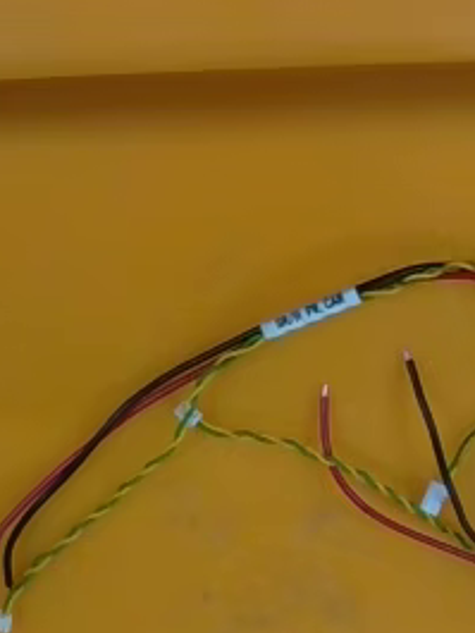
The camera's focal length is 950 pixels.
Please report the distance between the lens and pixel (56, 25). (Unit: centimetres) Roughly is fine.
14 centimeters
Less than 9.7 centimeters between the lens and pixel (106, 197)? Return a boolean.
False
Distance between pixel (56, 25) and pixel (99, 108) please
(Unit: centimetres) Roughly is fine.
7 centimeters
In this picture, how far from the camera is pixel (242, 263)? (Unit: centimetres) Roughly is fine.
22 centimeters
From the camera, how far is pixel (99, 108)? (Unit: centimetres) Roughly is fine.
21 centimeters
Distance of pixel (426, 139) from the lens? (Unit: centimetres) Roughly is fine.
21 centimeters
